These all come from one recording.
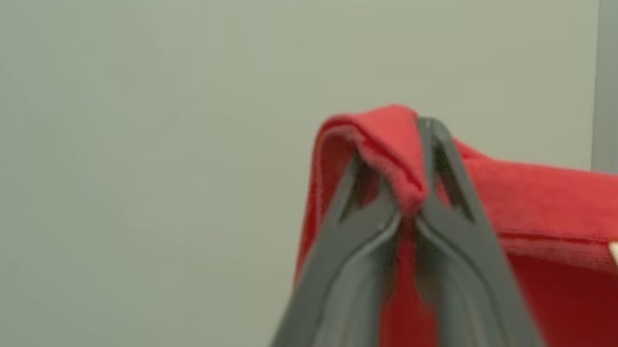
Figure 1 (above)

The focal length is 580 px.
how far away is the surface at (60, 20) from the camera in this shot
~0.384 metres
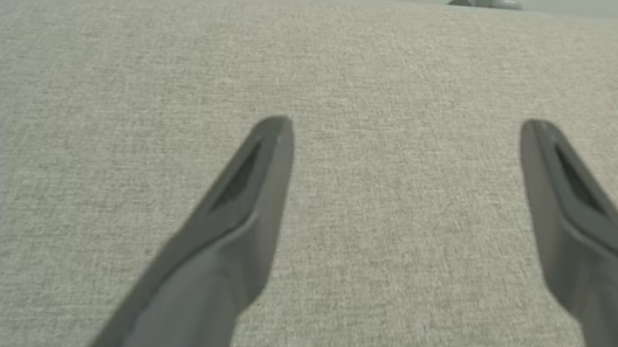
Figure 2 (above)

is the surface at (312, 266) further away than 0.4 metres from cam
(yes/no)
no
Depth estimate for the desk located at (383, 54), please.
~0.304 metres
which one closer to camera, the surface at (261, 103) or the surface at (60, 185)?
the surface at (60, 185)
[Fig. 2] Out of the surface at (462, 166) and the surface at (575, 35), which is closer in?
the surface at (462, 166)
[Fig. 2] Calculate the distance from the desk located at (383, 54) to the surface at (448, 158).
~0.090 metres
